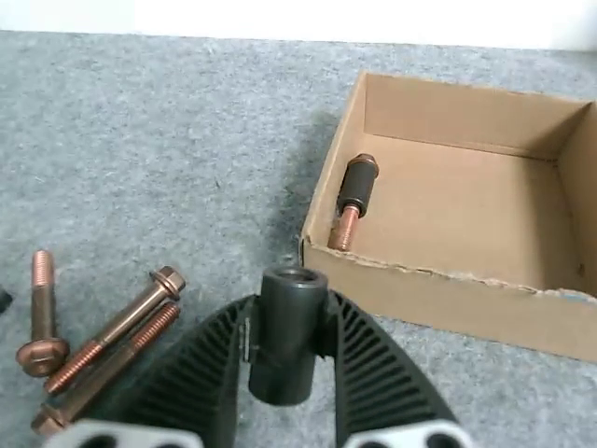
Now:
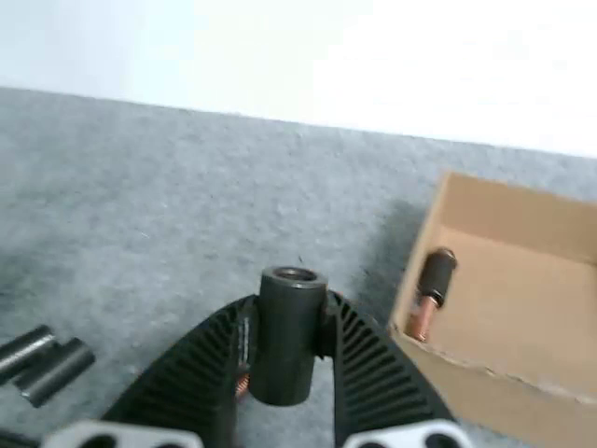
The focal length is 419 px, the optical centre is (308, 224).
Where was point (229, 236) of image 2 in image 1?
[136, 170]
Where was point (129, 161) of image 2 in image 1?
[14, 100]
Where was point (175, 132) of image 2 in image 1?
[66, 60]
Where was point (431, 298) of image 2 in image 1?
[353, 207]
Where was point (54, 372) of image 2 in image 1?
out of view
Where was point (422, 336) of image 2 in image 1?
[342, 246]
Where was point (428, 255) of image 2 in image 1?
[347, 163]
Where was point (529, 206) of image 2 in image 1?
[446, 101]
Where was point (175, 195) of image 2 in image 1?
[71, 131]
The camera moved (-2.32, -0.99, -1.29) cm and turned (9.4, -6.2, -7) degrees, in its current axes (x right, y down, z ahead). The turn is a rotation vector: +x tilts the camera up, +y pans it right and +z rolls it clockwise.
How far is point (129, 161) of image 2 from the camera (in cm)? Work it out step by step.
Match in image 1: (14, 100)
Lens distortion: small
Corrected for the turn = (14, 100) rotated by (-9.4, 6.2, 7) degrees = (98, 149)
Shift in x = 98 - 129 = -31 px
Pixels from centre = 98 - 308 = -210 px
Depth = (focal length * move right - pixels from centre * move ahead) / shift = (419 * (-2.32) - (-210) * (-1.29)) / (-31) = (-972.08 - 270.9) / (-31) = -1242.98 / (-31) = 40.1 cm
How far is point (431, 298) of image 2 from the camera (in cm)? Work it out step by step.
Match in image 1: (353, 207)
Lens distortion: small
Corrected for the turn = (353, 207) rotated by (-9.4, 6.2, 7) degrees = (398, 285)
Shift in x = 398 - 431 = -33 px
Pixels from centre = 398 - 308 = 90 px
Depth = (focal length * move right - pixels from centre * move ahead) / shift = (419 * (-2.32) - 90 * (-1.29)) / (-33) = (-972.08 - (-116.1)) / (-33) = -855.98 / (-33) = 25.9 cm
